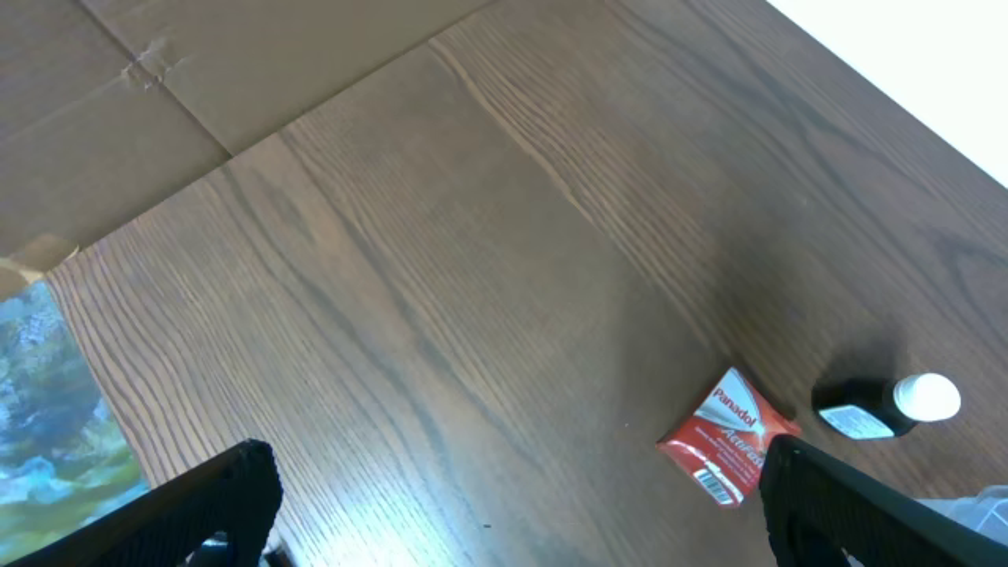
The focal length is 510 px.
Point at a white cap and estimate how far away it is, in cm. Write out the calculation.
Location: (925, 392)
Endpoints: (926, 374), (926, 421)
Span in pixels = 421 - 374 = 47 px
Actual span ≈ 3.1 cm
Distance from the camera = focal length * actual span / span in pixels = 510 * 3.1 / 47 = 33.6 cm
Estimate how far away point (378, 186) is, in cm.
51.7
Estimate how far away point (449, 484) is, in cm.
42.2
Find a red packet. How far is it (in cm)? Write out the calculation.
Location: (718, 443)
Endpoints: (695, 477), (766, 402)
Span in pixels = sqrt((766 - 695)^2 + (477 - 402)^2) = 103 px
Actual span ≈ 8.3 cm
Distance from the camera = focal length * actual span / span in pixels = 510 * 8.3 / 103 = 41.1 cm
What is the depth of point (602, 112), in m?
0.544
